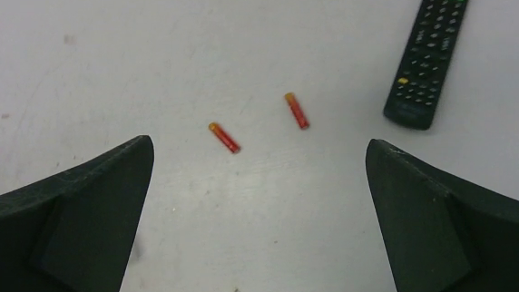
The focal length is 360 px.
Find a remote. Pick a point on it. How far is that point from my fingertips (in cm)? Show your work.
Where the fingertips would meet: at (257, 146), depth ≈ 14.9 cm
Remote: at (416, 88), depth ≈ 35.5 cm
Ahead = object depth - fingertip depth = 35.5 - 14.9 = 20.6 cm
Right of the fingertips ≈ 15.4 cm
Down from the fingertips ≈ -3.2 cm
Straight-line distance = √(ahead² + right² + down²) = √(20.6² + 15.4² + (-3.2)²) = 25.9 cm
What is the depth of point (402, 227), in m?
0.11
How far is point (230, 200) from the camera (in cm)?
37.7
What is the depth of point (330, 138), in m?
0.38
